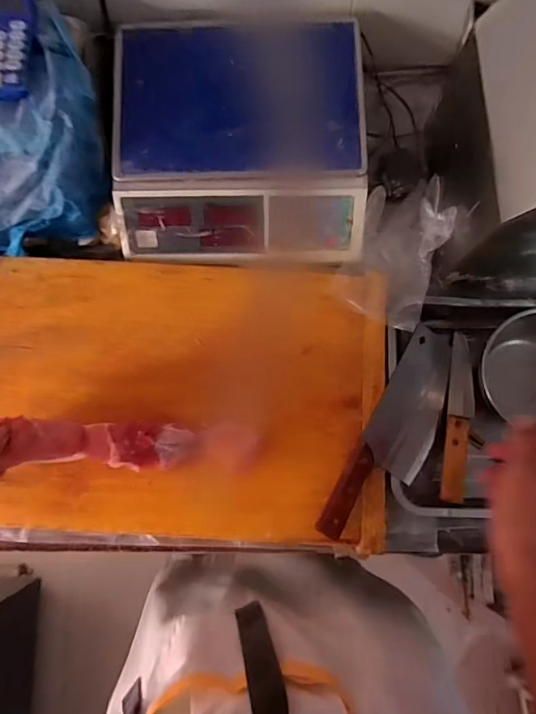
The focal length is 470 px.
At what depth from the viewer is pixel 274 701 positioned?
1.281 ft

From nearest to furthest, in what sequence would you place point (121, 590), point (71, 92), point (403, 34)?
point (71, 92) < point (403, 34) < point (121, 590)

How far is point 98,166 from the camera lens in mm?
601

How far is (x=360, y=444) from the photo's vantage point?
58.0cm

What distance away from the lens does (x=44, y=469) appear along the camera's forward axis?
0.586 m

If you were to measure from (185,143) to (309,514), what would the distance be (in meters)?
0.501

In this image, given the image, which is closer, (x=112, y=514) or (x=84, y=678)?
(x=112, y=514)

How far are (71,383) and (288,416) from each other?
290mm

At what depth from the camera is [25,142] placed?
0.571 m

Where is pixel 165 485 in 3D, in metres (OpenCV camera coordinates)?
(-0.130, 0.162, 0.595)

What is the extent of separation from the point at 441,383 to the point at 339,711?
0.404 m

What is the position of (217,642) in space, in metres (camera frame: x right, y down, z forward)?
(-0.053, 0.297, 0.489)

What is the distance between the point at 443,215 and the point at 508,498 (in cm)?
35.3

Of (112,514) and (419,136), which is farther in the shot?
(419,136)

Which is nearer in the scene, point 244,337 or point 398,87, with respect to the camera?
point 244,337

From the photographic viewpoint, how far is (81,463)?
591mm

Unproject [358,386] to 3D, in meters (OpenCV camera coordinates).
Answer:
(0.119, 0.039, 0.618)

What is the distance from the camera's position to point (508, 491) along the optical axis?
17.93 inches

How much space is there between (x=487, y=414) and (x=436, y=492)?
0.135 metres

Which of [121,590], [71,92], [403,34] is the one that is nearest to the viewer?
[71,92]

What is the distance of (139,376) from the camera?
623mm

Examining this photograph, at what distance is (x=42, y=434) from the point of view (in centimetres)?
53.8

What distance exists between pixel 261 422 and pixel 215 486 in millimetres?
99
